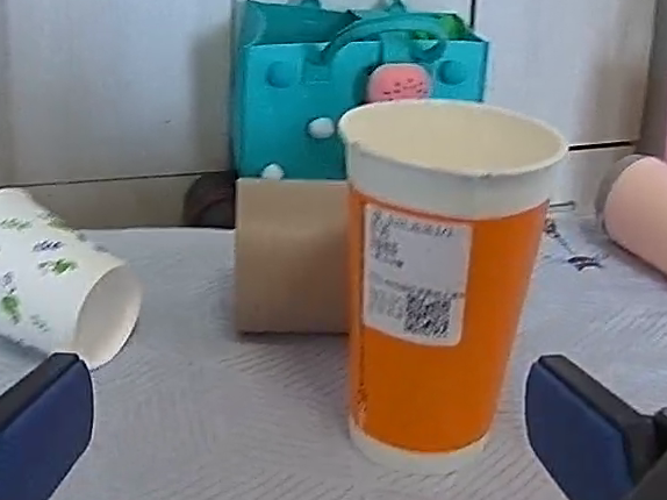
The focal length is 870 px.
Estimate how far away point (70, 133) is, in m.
1.12
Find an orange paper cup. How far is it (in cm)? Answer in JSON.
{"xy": [447, 280], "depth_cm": 29.7}
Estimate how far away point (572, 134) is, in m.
1.36
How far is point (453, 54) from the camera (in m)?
1.01
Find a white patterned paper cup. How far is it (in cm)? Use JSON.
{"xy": [35, 288], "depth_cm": 37.8}
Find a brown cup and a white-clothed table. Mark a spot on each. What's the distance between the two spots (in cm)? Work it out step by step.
Brown cup: at (291, 263), depth ≈ 40.9 cm
White-clothed table: at (244, 495), depth ≈ 31.8 cm
Offset in the image plane ≈ 8.3 cm
Depth offset = 40.9 - 31.8 = 9.1 cm
Total distance = sqrt(offset in the image plane^2 + depth offset^2) = sqrt(8.3^2 + 9.1^2) = 12.3 cm
